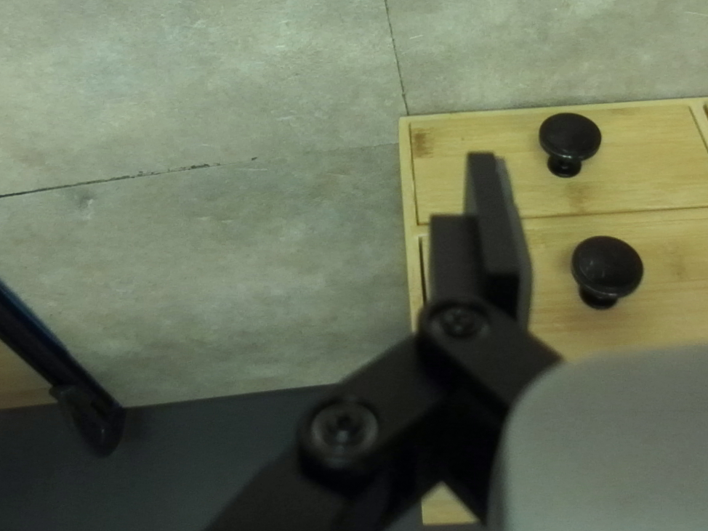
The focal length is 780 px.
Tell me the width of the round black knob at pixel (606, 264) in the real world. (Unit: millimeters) 31 millimeters
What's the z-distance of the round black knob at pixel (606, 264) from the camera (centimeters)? 34 centimeters
